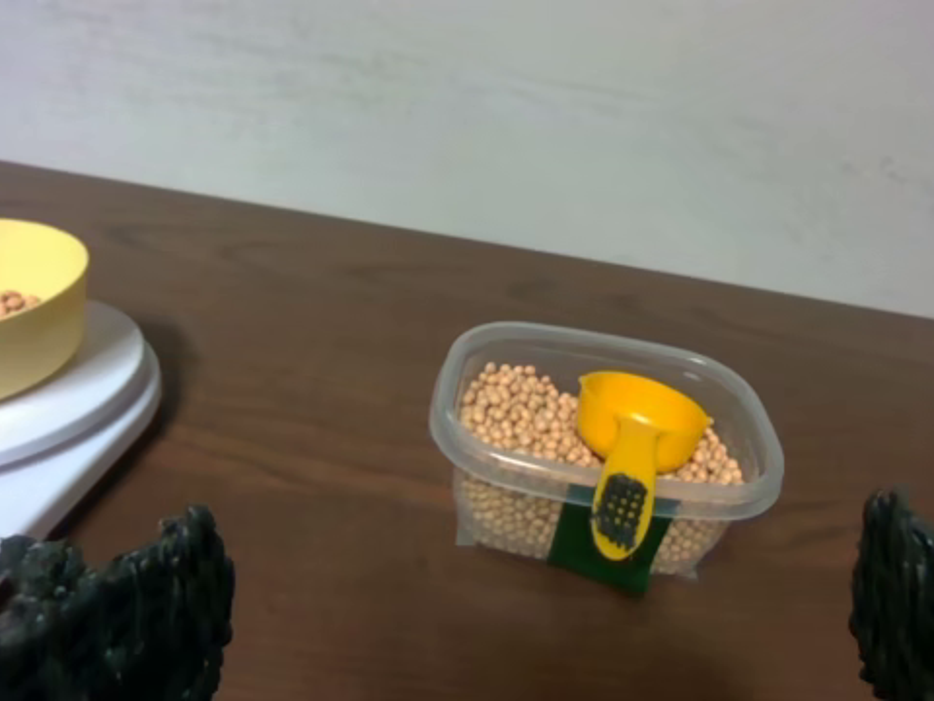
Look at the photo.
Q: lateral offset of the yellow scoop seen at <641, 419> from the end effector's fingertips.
Right: 5.5 cm
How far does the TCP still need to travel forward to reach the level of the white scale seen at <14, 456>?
14.6 cm
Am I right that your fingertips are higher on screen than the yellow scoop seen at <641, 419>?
Nope
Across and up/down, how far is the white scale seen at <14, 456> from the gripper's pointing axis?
Left: 21.7 cm, down: 7.9 cm
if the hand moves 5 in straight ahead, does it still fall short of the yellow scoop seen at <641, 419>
Yep
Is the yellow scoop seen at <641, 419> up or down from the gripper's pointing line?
Down
